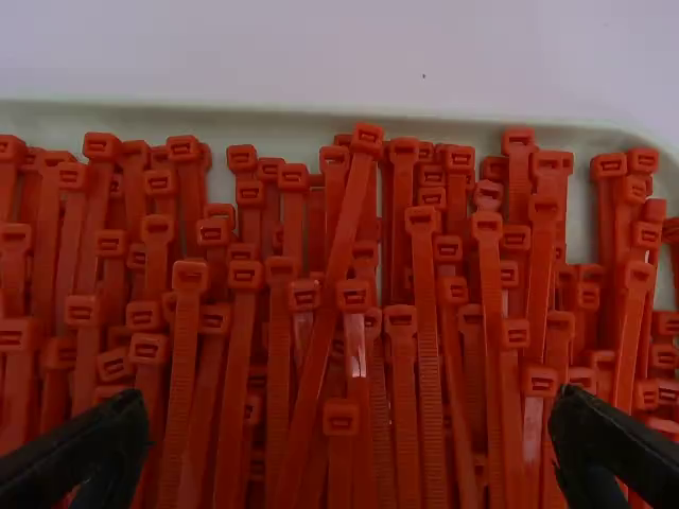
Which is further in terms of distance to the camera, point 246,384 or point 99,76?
point 99,76

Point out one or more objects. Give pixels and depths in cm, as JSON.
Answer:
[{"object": "tray", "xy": [319, 119], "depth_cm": 13.7}]

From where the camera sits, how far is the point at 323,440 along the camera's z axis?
0.110 metres

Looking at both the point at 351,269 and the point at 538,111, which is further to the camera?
the point at 538,111

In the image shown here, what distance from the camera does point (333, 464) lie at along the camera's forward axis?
10.8 centimetres

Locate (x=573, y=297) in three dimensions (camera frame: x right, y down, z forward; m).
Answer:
(0.068, 0.012, 0.124)

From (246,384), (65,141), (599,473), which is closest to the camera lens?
(599,473)

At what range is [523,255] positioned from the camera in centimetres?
12.5

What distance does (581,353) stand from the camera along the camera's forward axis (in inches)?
4.82

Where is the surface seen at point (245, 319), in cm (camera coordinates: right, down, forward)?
(-2.8, 1.7, 11.4)

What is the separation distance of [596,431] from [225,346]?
89 mm

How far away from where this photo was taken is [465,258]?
0.413ft

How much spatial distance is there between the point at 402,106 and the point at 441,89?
17 millimetres

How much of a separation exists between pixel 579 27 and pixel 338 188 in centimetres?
12.1

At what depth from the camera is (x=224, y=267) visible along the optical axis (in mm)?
121

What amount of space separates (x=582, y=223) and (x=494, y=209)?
0.111ft

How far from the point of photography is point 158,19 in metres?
0.149

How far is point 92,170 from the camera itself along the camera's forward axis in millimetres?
126
